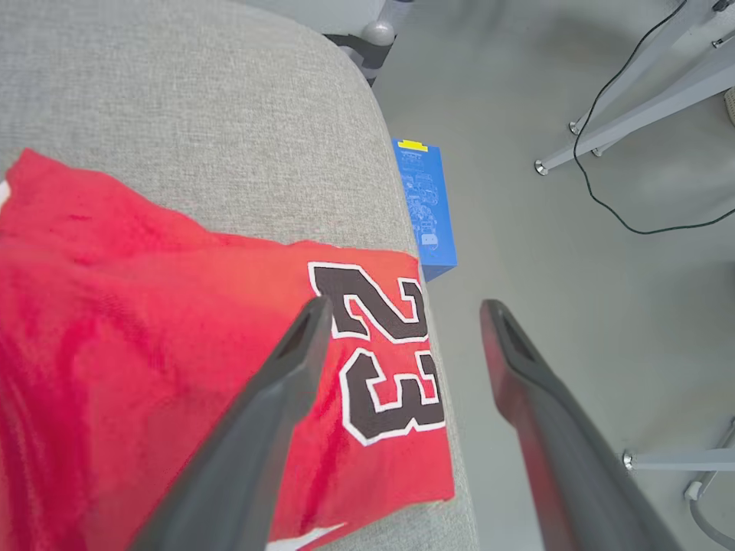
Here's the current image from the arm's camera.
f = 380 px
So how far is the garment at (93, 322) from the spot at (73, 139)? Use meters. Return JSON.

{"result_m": 0.094}

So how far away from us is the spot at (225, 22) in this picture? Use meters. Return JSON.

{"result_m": 0.264}

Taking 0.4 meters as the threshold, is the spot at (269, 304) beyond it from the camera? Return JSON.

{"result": false}

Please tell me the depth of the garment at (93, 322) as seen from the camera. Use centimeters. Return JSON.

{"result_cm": 17.2}

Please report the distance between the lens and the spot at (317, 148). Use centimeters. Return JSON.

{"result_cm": 25.4}

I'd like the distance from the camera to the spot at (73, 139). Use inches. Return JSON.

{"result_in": 7.6}

